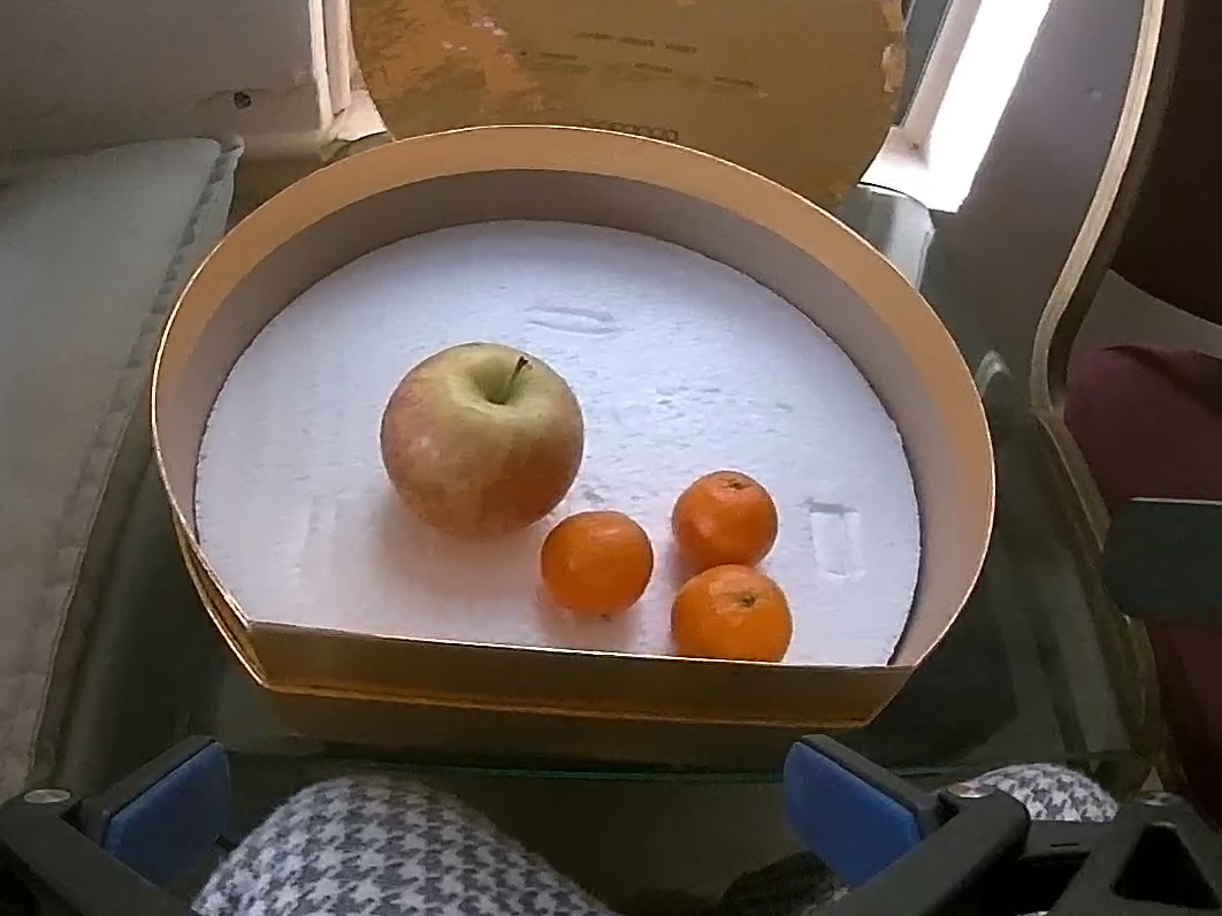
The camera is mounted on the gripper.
> An instruction says 'move ___ from the foam to reach the yellow-green apple' in the camera's view. Which word would make it wrong, left or right?
right
> After rotating the picture a whole turn, is the foam on the left or right of the yellow-green apple?
right
